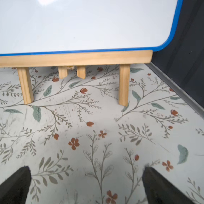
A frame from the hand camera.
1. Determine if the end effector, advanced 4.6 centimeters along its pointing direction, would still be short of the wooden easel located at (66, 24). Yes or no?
Yes
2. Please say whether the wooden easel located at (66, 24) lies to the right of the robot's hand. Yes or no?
No
